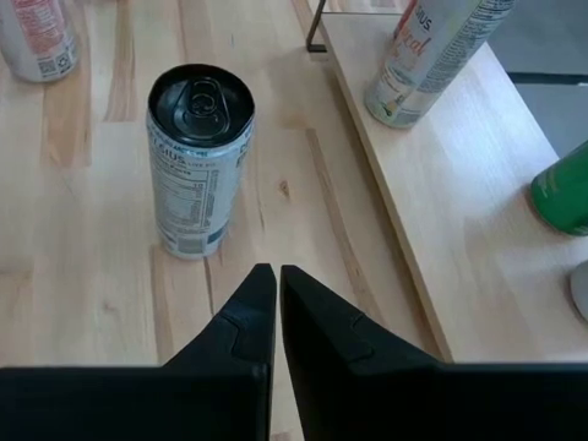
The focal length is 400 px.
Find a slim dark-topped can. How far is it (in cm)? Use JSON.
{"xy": [202, 105], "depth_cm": 20.4}
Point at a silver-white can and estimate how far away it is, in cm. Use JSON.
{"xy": [31, 22], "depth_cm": 32.7}
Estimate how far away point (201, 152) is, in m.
0.20
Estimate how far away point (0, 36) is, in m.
0.34
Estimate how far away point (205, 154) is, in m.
0.20
